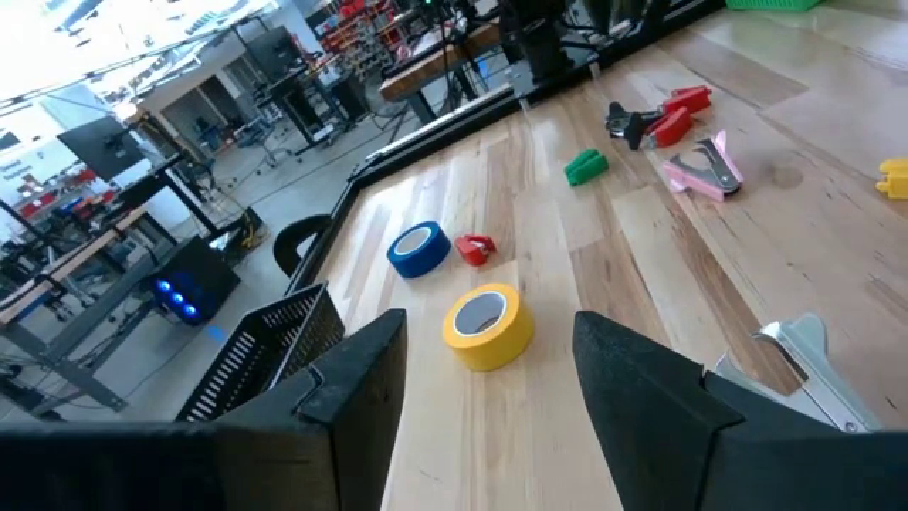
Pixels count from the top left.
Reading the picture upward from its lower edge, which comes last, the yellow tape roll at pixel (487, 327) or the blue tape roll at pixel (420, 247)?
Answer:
The blue tape roll
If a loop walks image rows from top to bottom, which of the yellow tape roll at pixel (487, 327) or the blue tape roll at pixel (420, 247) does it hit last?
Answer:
The yellow tape roll
